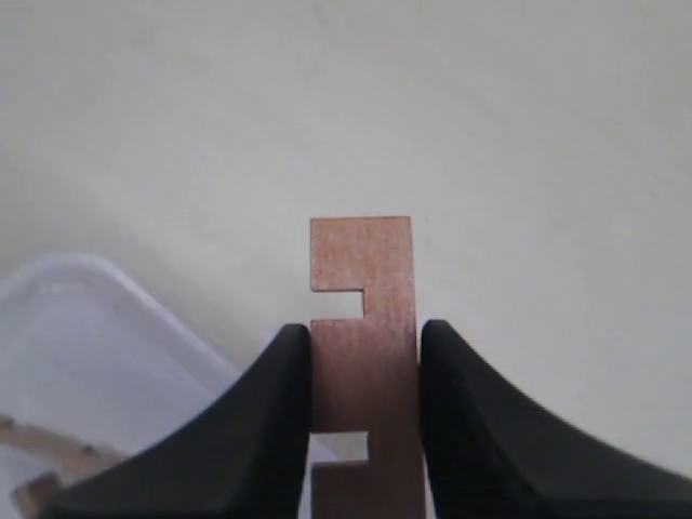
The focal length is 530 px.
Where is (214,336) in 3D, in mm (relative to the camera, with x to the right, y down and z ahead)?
(-55, 42, 226)

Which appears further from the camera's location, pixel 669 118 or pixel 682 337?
pixel 669 118

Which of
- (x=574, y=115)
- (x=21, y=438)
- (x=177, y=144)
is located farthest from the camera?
(x=574, y=115)

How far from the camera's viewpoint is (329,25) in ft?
0.875

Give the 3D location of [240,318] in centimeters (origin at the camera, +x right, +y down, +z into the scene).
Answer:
(-4.5, 3.5, 23.0)

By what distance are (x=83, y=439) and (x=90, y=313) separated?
0.049 meters

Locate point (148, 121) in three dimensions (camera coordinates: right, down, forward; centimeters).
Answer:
(-8.9, -5.3, 24.4)

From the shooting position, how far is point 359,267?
12.9cm

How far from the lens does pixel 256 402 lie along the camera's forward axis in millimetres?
82

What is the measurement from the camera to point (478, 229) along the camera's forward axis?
0.251m

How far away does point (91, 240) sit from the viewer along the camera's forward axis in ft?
0.748

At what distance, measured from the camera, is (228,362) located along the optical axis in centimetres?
21.9

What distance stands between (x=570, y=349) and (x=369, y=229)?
0.516 ft

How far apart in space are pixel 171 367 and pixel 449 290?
4.92 inches

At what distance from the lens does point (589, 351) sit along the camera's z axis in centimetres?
24.6

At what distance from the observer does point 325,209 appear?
0.244 meters

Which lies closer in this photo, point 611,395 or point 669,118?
point 611,395

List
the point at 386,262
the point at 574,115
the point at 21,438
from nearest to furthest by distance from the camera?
the point at 386,262, the point at 21,438, the point at 574,115

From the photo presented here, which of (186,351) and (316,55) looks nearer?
(186,351)

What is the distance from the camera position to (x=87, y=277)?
0.736 feet

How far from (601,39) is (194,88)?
21.2 centimetres

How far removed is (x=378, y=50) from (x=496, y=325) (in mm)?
145

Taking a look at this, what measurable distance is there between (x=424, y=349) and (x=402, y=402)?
0.022 metres
